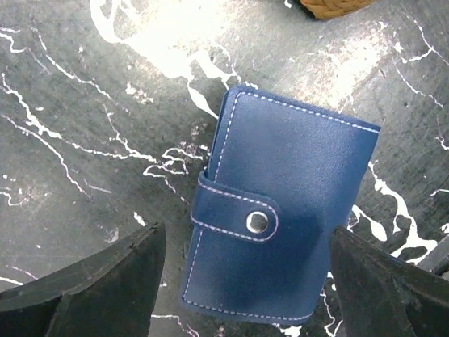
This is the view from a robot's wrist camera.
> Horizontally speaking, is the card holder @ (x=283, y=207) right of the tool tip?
Yes
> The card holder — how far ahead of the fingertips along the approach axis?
10 mm in the pointing direction.
